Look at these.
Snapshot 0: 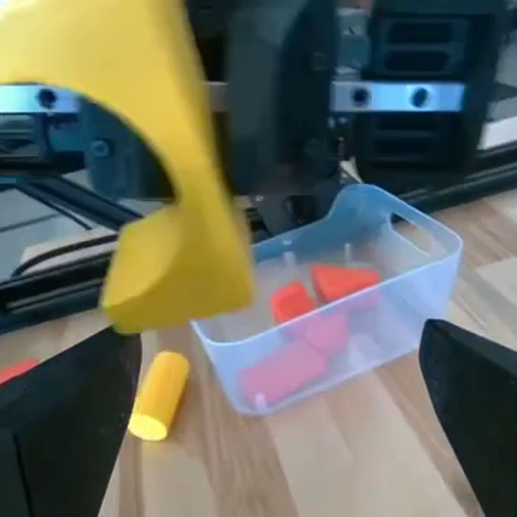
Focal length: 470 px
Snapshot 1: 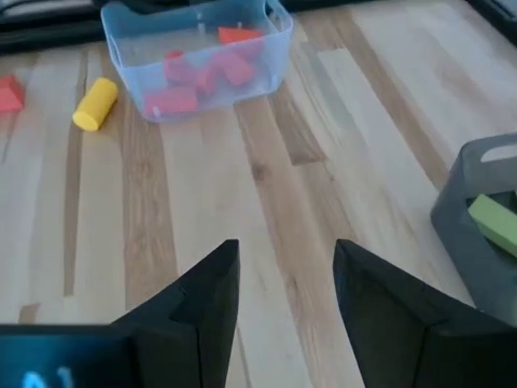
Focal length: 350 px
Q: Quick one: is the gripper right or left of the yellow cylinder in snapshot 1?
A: right
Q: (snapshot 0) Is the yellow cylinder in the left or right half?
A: left
